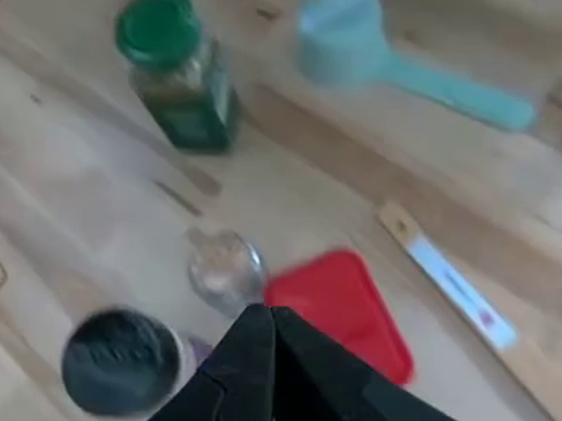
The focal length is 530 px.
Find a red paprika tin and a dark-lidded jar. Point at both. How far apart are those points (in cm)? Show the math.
Red paprika tin: pixel (344, 308), depth ≈ 22.5 cm
Dark-lidded jar: pixel (119, 360), depth ≈ 20.9 cm
Gap across the image ≈ 9.5 cm
Depth gap = 22.5 − 20.9 = 1.6 cm
Straight-line distance = √(gap across the image² + depth gap²) = √(9.5² + 1.6²) = 9.6 cm
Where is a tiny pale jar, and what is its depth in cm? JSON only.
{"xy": [224, 267], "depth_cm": 26.7}
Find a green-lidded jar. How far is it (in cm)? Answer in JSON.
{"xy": [177, 49], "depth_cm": 26.7}
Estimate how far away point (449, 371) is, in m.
0.280
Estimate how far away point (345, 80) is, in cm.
34.4
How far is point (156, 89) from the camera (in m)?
0.291
